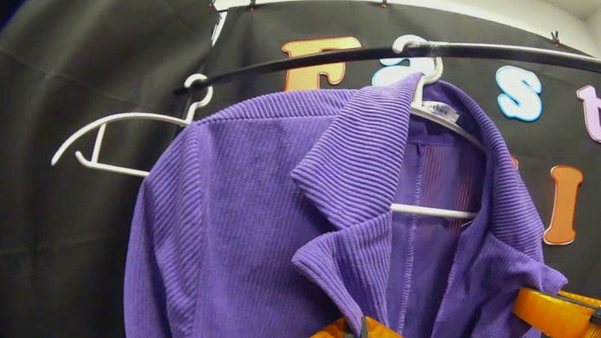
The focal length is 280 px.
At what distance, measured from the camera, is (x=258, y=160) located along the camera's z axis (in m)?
0.185

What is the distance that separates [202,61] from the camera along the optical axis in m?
0.946

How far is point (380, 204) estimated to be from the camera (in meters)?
0.159

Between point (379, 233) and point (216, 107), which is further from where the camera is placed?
point (216, 107)

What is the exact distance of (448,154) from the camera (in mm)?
207

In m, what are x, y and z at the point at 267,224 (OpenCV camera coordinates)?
(-0.022, 0.040, 0.175)

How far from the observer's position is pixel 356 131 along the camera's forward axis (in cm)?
17.9

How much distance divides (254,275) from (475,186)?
0.633 feet

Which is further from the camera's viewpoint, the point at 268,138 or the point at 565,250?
the point at 565,250

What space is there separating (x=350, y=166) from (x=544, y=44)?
1276 millimetres

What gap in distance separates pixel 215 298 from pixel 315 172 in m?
0.116

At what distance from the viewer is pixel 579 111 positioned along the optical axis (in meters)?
0.582

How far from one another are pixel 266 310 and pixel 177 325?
68 millimetres

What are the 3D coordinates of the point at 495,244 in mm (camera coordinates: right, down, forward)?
(146, 65, 163)

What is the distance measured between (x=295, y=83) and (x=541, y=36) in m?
1.115

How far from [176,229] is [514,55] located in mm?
316

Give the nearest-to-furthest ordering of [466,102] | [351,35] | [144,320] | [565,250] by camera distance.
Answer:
1. [144,320]
2. [466,102]
3. [565,250]
4. [351,35]

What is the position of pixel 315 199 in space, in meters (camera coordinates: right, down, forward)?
(0.009, 0.020, 0.161)

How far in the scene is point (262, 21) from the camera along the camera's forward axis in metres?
0.985

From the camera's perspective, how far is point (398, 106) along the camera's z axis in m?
0.181

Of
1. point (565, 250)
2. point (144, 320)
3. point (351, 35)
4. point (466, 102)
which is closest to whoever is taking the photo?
point (144, 320)

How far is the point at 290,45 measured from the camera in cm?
91.6

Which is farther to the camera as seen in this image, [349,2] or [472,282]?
[349,2]
